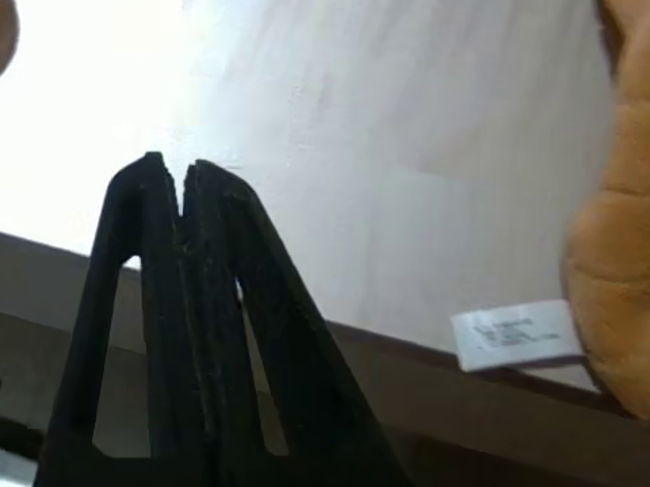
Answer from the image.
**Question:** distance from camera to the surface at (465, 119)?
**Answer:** About 37.4 cm.

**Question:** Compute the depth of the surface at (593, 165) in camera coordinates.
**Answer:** Estimated at 37.2 cm.

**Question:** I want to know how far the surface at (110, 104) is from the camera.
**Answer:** 36.2 cm from the camera.

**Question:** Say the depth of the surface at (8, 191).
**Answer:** Roughly 34.4 cm.

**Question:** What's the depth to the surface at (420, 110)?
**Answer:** Roughly 37.4 cm from the viewpoint.

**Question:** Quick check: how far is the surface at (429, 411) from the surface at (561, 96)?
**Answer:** Around 14.0 cm, point to point.

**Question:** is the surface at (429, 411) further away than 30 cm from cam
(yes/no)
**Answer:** yes

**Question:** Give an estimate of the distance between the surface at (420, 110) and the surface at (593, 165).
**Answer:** Looks like 6.9 cm.

